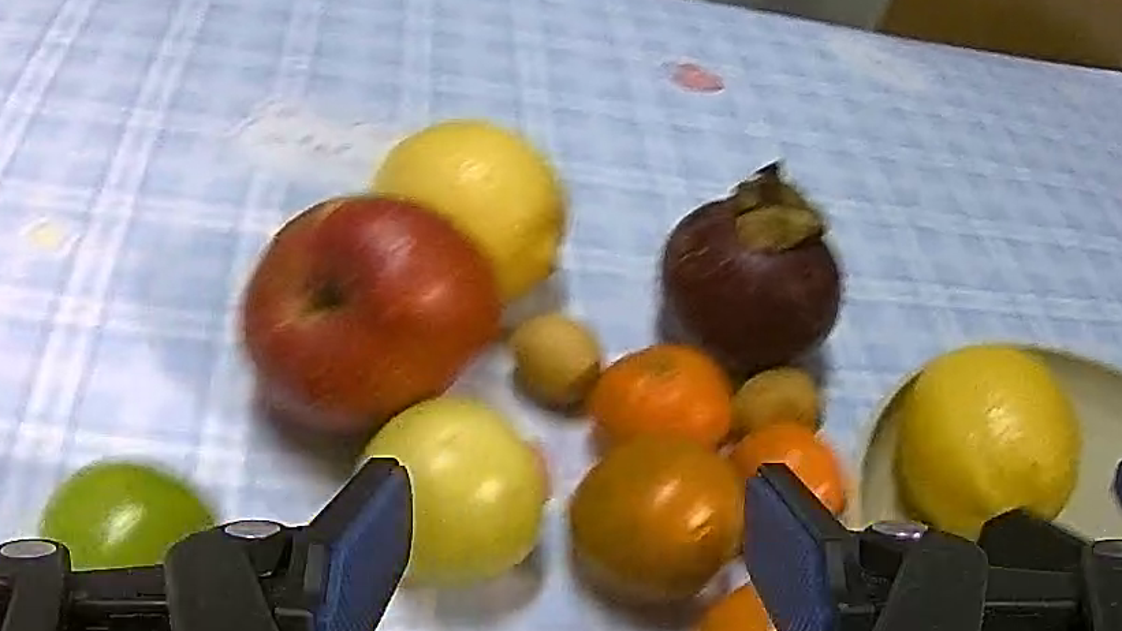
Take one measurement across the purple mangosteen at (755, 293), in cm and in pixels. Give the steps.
Actual span ~ 5.4 cm
Endpoints: (701, 206), (800, 366)
Span in pixels = sqrt((800 - 701)**2 + (366 - 206)**2) = 188 px
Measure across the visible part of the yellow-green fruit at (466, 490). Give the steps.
Actual span ~ 4.1 cm
Endpoints: (434, 399), (497, 578)
Span in pixels = sqrt((497 - 434)**2 + (578 - 399)**2) = 190 px
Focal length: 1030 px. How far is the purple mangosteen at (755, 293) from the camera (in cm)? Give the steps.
Distance from the camera = focal length * actual span / span in pixels = 1030 * 5.4 / 188 = 29.6 cm
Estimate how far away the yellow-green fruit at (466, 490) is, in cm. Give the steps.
Distance from the camera = focal length * actual span / span in pixels = 1030 * 4.1 / 190 = 22.2 cm
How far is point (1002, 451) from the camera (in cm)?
24.5
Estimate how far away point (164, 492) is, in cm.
18.3
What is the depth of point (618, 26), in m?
0.46
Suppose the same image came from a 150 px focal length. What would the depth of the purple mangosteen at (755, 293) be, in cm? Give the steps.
Distance from the camera = focal length * actual span / span in pixels = 150 * 5.4 / 188 = 4.3 cm
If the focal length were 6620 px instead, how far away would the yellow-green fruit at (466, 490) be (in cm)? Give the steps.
Distance from the camera = focal length * actual span / span in pixels = 6620 * 4.1 / 190 = 142.9 cm
